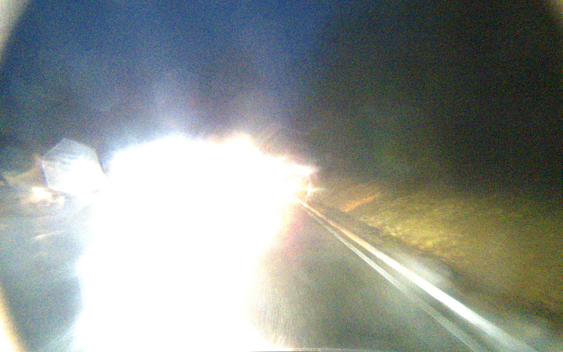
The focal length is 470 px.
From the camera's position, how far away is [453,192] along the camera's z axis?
1338 centimetres

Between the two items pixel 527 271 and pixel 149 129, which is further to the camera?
pixel 149 129

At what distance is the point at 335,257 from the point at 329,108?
2730 centimetres

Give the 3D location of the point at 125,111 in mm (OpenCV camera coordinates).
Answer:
(-19268, -7108, 56936)

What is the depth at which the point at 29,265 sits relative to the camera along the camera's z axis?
24.7 ft

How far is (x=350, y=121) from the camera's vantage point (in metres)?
35.4

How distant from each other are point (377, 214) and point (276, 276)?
356 inches

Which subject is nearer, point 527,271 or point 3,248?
point 527,271

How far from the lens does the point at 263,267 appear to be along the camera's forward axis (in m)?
8.10

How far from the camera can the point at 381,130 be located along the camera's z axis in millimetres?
29800

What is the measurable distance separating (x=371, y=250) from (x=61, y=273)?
6049 millimetres

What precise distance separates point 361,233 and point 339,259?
3.30 m

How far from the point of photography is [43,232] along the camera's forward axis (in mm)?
12191

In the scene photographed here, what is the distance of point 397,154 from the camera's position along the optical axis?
2439 cm

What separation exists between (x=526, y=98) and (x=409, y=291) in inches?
356

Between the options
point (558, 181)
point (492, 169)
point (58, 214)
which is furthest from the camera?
point (58, 214)

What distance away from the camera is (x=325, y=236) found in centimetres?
1236

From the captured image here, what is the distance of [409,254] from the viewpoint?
8521 millimetres

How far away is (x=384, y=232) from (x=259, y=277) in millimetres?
6386

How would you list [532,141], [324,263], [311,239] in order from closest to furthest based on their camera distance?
[324,263], [311,239], [532,141]

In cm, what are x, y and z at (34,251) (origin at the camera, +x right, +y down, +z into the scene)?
(-490, 145, 922)

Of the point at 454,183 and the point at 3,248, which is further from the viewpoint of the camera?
the point at 454,183

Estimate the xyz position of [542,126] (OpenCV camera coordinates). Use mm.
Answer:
(6501, -1136, 12006)
